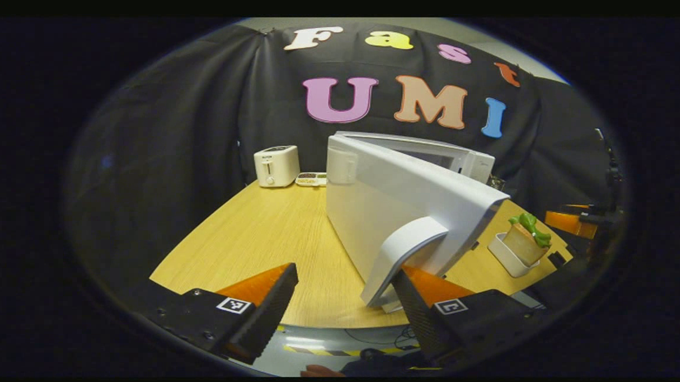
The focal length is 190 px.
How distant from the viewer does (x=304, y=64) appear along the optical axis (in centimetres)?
63.0

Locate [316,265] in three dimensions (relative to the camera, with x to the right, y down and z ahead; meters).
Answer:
(-0.043, 0.147, 0.303)

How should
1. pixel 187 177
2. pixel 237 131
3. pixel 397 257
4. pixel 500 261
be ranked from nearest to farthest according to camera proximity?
pixel 397 257
pixel 500 261
pixel 187 177
pixel 237 131

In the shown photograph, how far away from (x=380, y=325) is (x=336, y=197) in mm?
262

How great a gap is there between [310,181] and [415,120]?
0.549 m

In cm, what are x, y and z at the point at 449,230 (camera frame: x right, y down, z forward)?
(7.3, 2.9, 10.8)

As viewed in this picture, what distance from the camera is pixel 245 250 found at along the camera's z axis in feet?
1.085

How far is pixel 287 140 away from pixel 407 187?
2.562 ft

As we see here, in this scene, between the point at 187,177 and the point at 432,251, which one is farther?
the point at 187,177

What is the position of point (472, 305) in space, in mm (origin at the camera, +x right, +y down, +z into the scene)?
(66, 64, 59)

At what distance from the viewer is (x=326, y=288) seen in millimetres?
252

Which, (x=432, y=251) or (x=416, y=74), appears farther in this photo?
(x=416, y=74)

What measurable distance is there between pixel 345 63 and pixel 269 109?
409 mm

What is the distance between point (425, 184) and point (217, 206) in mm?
921

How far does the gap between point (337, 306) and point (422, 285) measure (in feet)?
0.572

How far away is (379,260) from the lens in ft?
0.455

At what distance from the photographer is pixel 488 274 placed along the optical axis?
0.824 feet

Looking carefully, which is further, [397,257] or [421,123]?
[421,123]

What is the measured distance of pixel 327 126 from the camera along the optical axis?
78.0cm

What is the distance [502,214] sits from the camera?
50.8 cm

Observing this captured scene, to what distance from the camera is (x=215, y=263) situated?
27.9 centimetres

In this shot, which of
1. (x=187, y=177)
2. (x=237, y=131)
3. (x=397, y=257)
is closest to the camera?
(x=397, y=257)

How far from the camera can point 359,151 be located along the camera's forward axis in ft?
0.767
